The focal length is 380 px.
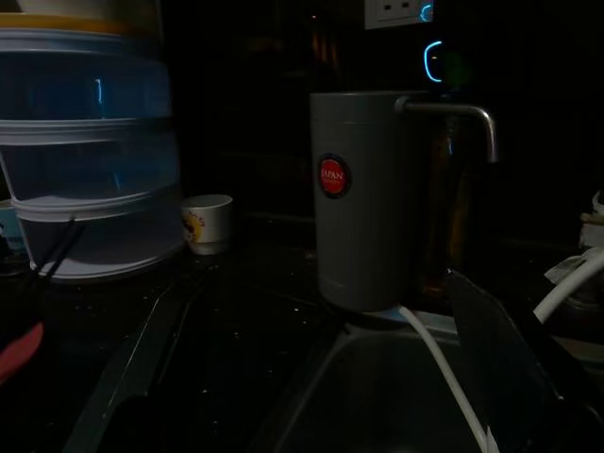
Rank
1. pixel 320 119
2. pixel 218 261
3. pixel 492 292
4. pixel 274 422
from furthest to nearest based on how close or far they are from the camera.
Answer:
pixel 218 261 → pixel 320 119 → pixel 274 422 → pixel 492 292

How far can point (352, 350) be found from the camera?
43.6cm

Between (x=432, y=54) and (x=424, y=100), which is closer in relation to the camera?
(x=424, y=100)

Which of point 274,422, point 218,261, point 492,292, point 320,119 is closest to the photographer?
point 492,292

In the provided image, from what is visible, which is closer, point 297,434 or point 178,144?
point 297,434

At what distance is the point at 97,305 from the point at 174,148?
0.251 metres

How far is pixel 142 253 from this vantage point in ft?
1.806

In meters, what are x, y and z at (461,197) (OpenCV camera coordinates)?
(0.179, -0.027, 0.431)

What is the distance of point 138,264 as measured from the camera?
0.536 meters

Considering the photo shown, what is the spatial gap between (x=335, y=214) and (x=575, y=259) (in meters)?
0.263

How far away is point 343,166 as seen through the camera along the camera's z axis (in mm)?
387

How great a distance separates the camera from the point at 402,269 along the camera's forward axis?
0.441 metres

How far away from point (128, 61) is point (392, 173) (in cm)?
38.7

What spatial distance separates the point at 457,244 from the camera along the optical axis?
1.474 feet

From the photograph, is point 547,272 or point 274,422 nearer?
point 274,422

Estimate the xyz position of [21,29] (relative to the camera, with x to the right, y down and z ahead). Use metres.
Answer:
(-0.328, -0.223, 0.446)

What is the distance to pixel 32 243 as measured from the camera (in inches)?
20.98

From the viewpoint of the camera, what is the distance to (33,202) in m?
0.511

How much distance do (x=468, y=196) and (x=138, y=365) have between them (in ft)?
1.415

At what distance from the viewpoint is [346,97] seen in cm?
36.6

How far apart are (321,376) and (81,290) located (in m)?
0.336

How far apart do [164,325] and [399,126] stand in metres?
0.333

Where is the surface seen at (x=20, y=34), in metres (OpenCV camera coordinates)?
(-0.327, -0.216, 0.444)
